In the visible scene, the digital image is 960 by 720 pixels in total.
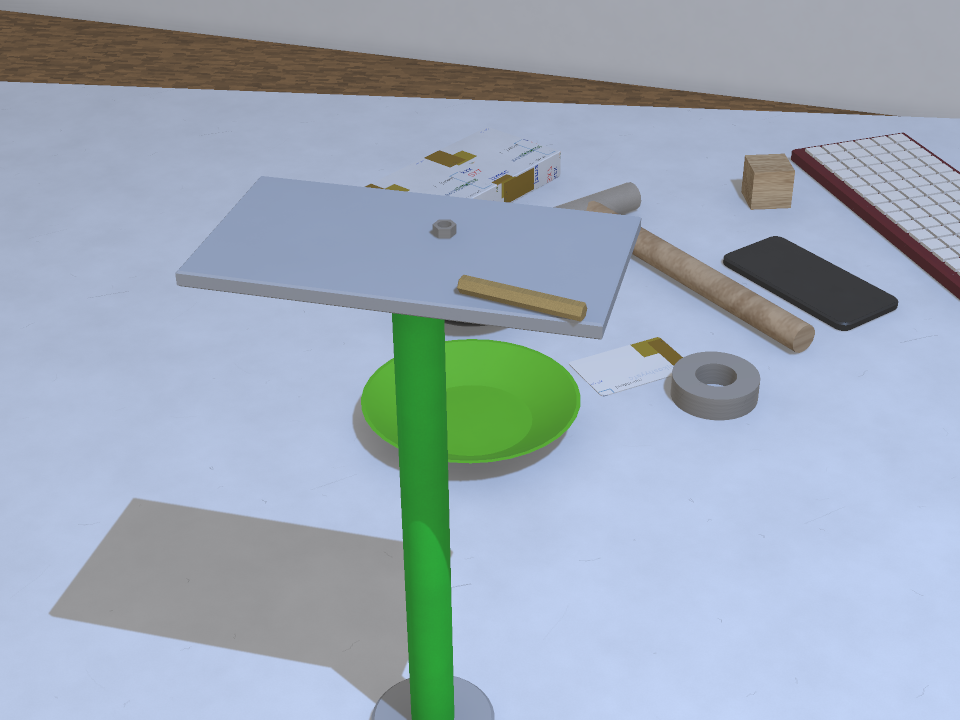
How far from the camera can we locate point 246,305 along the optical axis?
1.24 meters

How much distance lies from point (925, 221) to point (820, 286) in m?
0.15

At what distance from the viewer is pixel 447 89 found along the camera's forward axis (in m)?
3.68

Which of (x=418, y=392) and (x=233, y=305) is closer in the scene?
(x=418, y=392)

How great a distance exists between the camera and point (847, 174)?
140.3cm

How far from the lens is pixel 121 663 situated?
0.88 meters

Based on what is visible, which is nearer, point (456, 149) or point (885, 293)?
point (885, 293)

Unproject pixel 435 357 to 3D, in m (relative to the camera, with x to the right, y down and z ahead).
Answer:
(-0.021, -0.001, 0.685)

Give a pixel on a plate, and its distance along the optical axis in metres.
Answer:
(487, 400), 1.105 metres

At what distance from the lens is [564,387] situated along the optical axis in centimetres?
109.0

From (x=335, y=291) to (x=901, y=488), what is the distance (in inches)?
21.38

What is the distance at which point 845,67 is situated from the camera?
11.465ft

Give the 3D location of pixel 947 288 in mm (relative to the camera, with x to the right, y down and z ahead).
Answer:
(403, -62, 1245)

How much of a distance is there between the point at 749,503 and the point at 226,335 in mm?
457

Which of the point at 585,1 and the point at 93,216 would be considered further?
the point at 585,1

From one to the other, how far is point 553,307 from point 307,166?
90.6 cm

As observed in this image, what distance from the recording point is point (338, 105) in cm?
160.0

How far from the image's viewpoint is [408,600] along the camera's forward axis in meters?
0.77
